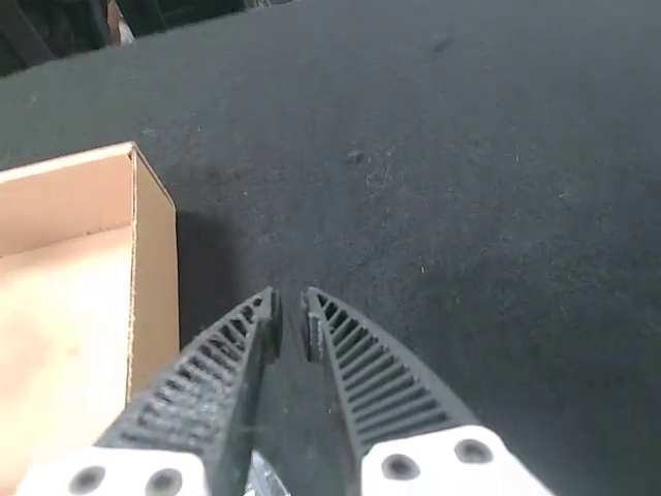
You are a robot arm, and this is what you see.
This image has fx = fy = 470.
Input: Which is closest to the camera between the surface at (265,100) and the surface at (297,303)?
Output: The surface at (297,303).
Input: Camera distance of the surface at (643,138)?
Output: 9.9 in.
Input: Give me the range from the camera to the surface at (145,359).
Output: 7.1 in.
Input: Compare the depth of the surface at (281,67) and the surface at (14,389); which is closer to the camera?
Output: The surface at (14,389).
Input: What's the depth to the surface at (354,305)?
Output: 8.8 in.
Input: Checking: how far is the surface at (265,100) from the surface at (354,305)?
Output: 6.2 in.
